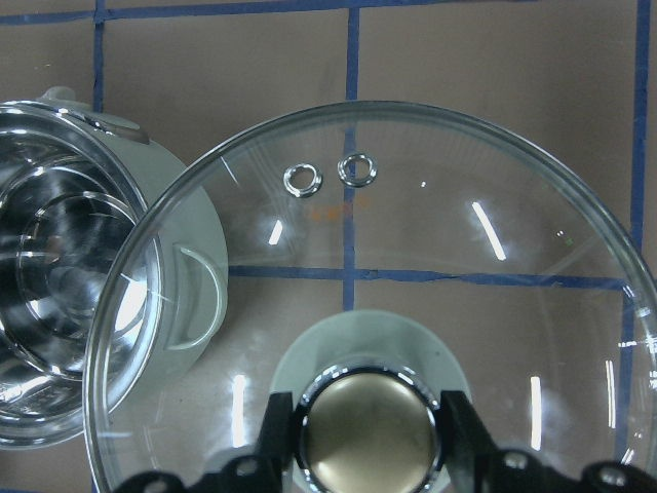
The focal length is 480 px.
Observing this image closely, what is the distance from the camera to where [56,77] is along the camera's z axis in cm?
45.7

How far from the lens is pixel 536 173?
200 mm

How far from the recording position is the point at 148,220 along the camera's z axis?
0.205m

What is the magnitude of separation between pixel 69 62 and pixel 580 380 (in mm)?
545

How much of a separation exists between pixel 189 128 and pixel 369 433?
370 millimetres

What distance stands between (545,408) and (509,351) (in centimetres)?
5.6

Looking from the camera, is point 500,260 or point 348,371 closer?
point 348,371

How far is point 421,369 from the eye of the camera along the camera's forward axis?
157 millimetres

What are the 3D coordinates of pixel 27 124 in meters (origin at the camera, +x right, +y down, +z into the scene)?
(-0.209, -0.084, 0.328)

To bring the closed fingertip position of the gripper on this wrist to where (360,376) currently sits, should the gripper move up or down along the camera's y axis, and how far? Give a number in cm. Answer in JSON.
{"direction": "up", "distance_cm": 1.8}

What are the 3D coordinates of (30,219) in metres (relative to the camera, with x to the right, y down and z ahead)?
(-0.260, -0.024, 0.412)

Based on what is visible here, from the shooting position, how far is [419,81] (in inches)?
16.09

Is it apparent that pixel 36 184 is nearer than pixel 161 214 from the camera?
No

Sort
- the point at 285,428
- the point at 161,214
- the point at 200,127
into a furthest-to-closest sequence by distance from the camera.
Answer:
the point at 200,127 > the point at 161,214 > the point at 285,428

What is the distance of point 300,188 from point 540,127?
9.64 inches

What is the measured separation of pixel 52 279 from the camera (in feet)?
1.363

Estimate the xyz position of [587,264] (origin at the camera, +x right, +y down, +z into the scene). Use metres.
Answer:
(0.211, 0.015, 0.392)

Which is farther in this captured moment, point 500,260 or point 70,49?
point 70,49

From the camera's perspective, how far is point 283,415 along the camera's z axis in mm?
138

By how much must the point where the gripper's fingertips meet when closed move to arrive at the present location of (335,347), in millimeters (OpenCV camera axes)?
(-10, -23, 3)

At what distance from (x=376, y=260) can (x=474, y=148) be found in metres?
0.221

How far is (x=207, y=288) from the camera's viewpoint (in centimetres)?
35.8

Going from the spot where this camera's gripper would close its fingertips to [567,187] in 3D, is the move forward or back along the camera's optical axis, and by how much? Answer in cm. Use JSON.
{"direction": "forward", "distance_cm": 3.5}

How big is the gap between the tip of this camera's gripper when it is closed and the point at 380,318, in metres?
0.033

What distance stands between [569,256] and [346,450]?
322mm

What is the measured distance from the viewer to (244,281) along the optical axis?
0.436 meters

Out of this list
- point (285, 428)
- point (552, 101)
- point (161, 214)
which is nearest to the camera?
point (285, 428)
